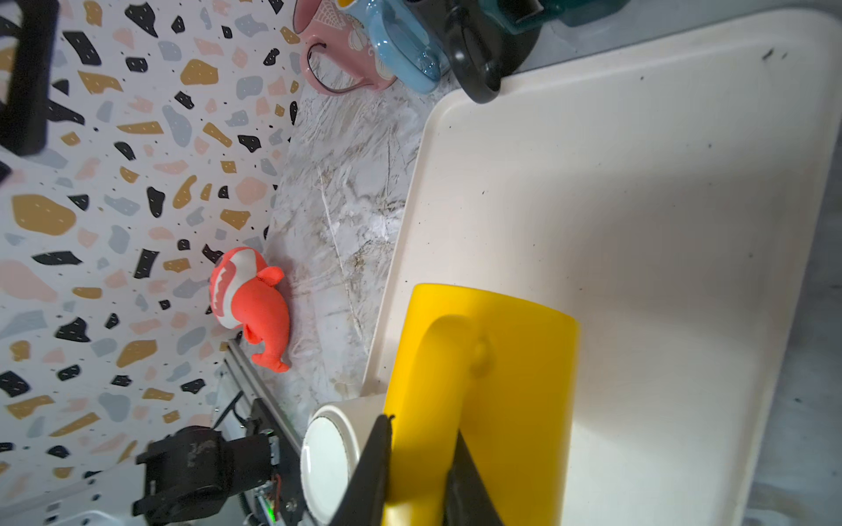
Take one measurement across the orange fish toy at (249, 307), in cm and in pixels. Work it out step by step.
Physical size ≈ 18.3 cm
Edge pixels: (242, 247), (256, 364)
Size in pixels = √((256 - 242)² + (364 - 247)²) = 118 px
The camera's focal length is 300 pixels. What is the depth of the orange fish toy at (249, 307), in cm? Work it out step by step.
Distance from the camera = focal length · physical size / size in pixels = 300 · 18.3 / 118 = 46.5 cm
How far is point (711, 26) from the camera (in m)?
0.17
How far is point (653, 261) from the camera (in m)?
0.18
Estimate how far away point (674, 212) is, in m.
0.17
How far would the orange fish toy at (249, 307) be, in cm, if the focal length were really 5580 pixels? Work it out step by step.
Distance from the camera = focal length · physical size / size in pixels = 5580 · 18.3 / 118 = 865.4 cm
